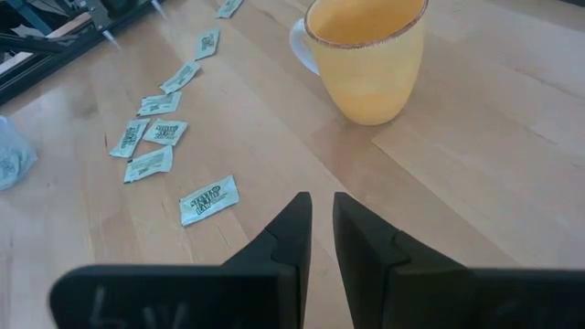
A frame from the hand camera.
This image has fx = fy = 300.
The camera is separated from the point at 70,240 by 31.3 cm.
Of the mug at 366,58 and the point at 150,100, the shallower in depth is the mug at 366,58.
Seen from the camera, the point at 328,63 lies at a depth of 21.9 cm.
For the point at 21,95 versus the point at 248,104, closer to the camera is the point at 248,104.
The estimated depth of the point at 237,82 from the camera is 37.6 cm.
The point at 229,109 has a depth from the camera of 35.2 cm.
